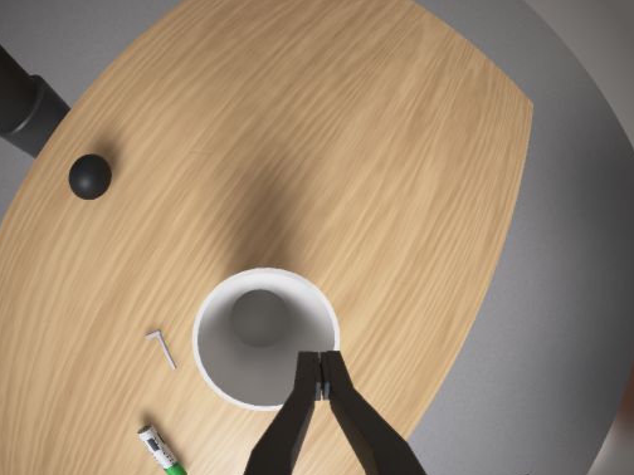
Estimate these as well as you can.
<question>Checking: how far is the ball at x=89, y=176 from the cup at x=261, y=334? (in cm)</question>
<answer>Roughly 20.8 centimetres.</answer>
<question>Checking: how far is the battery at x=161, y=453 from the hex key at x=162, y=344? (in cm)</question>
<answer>Roughly 11.0 centimetres.</answer>
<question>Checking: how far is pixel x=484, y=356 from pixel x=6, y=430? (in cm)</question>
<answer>Roughly 178.9 centimetres.</answer>
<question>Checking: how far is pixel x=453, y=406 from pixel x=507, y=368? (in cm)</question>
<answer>Roughly 43.7 centimetres.</answer>
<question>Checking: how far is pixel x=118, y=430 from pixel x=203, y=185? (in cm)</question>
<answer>Roughly 26.4 centimetres.</answer>
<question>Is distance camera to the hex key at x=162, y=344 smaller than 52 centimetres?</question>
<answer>Yes.</answer>
